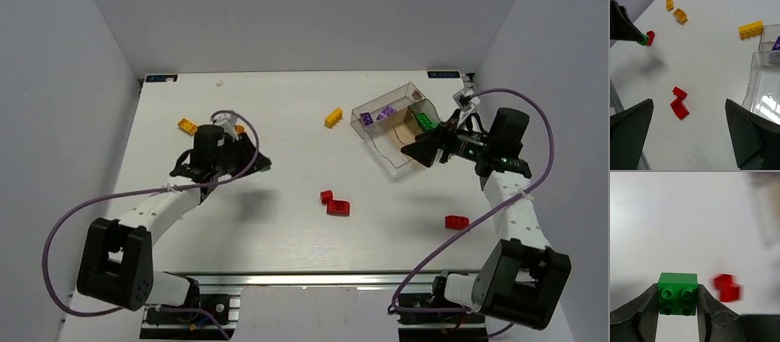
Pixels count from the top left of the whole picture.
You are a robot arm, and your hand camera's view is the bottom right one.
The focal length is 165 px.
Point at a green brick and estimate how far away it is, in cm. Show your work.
Pixel: (677, 297)
Opposite edges: (676, 315), (678, 273)
Apparent size = sqrt((678 - 676)**2 + (315 - 273)**2) = 42 px
Actual size ~ 3.5 cm
Depth = focal length * actual size / apparent size = 165 * 3.5 / 42 = 13.8 cm
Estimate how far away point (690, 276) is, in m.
0.140
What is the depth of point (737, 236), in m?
0.397
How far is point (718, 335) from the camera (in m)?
0.047
